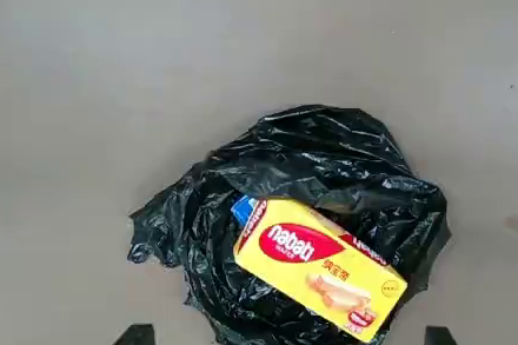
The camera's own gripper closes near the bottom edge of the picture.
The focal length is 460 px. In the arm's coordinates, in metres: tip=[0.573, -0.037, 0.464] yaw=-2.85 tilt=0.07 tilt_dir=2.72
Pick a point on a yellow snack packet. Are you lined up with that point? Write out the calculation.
Yellow snack packet: at (320, 266)
Spot straight below the gripper: (298, 183)
Offset right in the picture ≈ 0.026 m
Offset up in the picture ≈ -0.112 m
Picture right, in the arm's axes = (cos(yaw), sin(yaw)) = (cos(-2.85), sin(-2.85)) = (-0.958, -0.287)
Picture up, in the arm's axes = (-sin(yaw), cos(yaw)) = (0.287, -0.958)
Move = offset right × picture right + offset up × picture up = 0.026 × (-0.958, -0.287) + (-0.112) × (0.287, -0.958) = (-0.057, 0.100) m
New position = tip + move = (0.573, -0.037) + (-0.057, 0.100) = (0.516, 0.063) m
Distance to move = √((-0.057)² + 0.100²) = 0.115 m
Lined up (within 0.02 m)? 0.115 ≥ 0.02, so no
